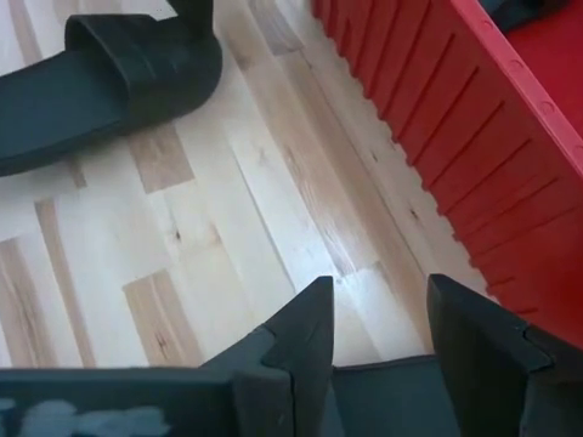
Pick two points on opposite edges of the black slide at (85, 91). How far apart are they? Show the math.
Real size ≈ 9.8 cm
Edge pixels: (65, 35), (104, 140)
Size in the image = √((104 − 65)² + (140 − 35)²) = 112 px
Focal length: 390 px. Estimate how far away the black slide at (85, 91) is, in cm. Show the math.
Depth = focal length × real size ÷ size in the image = 390 × 9.8 ÷ 112 = 34.1 cm
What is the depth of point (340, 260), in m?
0.383
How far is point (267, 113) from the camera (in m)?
0.423
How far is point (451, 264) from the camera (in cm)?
40.7
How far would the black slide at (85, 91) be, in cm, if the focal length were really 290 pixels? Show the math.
Depth = focal length × real size ÷ size in the image = 290 × 9.8 ÷ 112 = 25.4 cm
